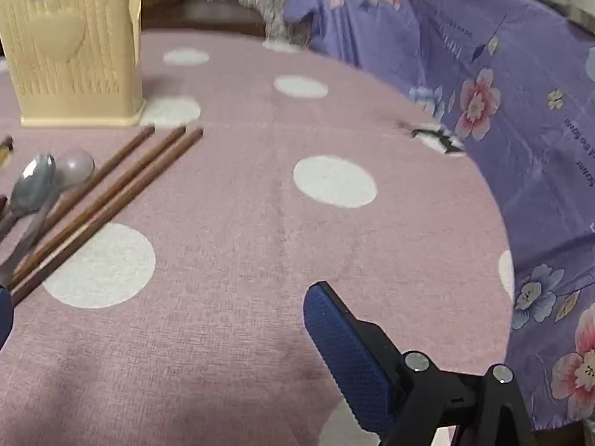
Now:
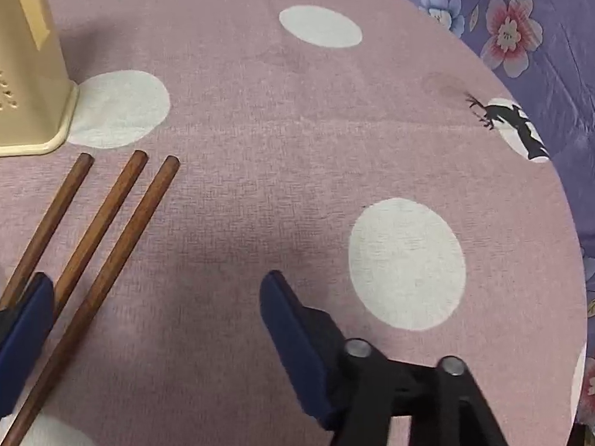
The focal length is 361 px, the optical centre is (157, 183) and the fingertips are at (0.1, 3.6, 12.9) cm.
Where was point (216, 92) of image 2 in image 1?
[228, 110]
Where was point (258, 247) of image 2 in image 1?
[242, 165]
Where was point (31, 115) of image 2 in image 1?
[125, 100]
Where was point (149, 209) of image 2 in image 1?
[183, 149]
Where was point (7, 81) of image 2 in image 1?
[118, 78]
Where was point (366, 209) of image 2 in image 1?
[308, 157]
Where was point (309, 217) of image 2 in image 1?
[273, 158]
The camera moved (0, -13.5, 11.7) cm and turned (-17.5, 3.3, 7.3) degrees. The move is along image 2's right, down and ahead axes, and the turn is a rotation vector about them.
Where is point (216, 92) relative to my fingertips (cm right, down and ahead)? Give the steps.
In image 1: (228, 110)
Lens distortion: small
With the camera's turn undone = (228, 110) rotated by (17.5, -3.3, -7.3) degrees = (195, -23)
Parallax in y = -23 - 92 = -115 px
Pixels from centre = -23 - 183 = -206 px
Depth = (focal length · move down - pixels from centre · move ahead) / parallax = (361 · (-13.5) - (-206) · 11.7) / (-115) = (-4873.5 - (-2410.2)) / (-115) = -2463.3 / (-115) = 21.4 cm
Right of the camera ≈ 3.6 cm
Down from the camera ≈ -5.6 cm
From the fingertips = (right, down, depth) - fingertips = (3.6, -5.6, 21.4) - (0.1, 3.6, 12.9) = (3.5, -9.2, 8.5) cm
Is that point where the fingertips would close? no
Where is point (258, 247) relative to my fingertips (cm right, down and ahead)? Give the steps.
In image 1: (242, 165)
Lens distortion: small
With the camera's turn undone = (242, 165) rotated by (17.5, -3.3, -7.3) degrees = (215, 40)
Parallax in y = 40 - 247 = -207 px
Pixels from centre = 40 - 183 = -143 px
Depth = (focal length · move down - pixels from centre · move ahead) / parallax = (361 · (-13.5) - (-143) · 11.7) / (-207) = (-4873.5 - (-1673.1)) / (-207) = -3200.4 / (-207) = 15.5 cm
Right of the camera ≈ 4.5 cm
Down from the camera ≈ 2.9 cm
From the fingertips = (right, down, depth) - fingertips = (4.5, 2.9, 15.5) - (0.1, 3.6, 12.9) = (4.4, -0.7, 2.6) cm
Is that point where the fingertips would close? no
